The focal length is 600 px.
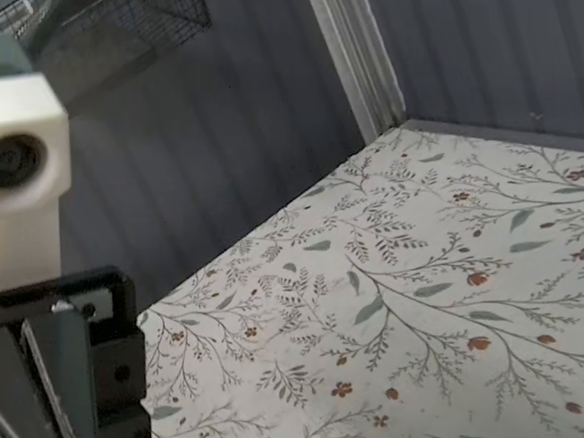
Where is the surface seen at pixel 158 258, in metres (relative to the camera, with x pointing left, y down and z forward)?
(0.183, 0.051, 0.826)

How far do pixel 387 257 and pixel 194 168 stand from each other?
11.17 inches

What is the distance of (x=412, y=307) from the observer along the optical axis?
606 mm

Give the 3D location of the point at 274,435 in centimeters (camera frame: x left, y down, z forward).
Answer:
(2.0, 16.8, 52.9)

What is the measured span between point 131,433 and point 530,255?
1.531 feet

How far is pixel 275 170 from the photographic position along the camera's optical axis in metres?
0.901

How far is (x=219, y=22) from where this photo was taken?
805mm

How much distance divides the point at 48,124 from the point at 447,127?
2.508ft

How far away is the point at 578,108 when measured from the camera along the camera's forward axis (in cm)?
75.0

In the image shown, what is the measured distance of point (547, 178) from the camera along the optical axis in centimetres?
69.7

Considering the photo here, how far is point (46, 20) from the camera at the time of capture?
25.91 inches

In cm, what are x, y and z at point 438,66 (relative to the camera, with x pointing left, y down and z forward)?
(-16.0, -17.6, 85.1)

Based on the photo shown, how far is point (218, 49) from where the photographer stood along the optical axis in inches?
32.01

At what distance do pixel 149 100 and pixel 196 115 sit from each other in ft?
0.229

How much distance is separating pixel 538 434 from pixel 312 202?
40.0 cm

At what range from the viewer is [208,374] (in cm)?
61.8

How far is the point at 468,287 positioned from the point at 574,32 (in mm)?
262

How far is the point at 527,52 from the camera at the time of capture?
0.751 meters
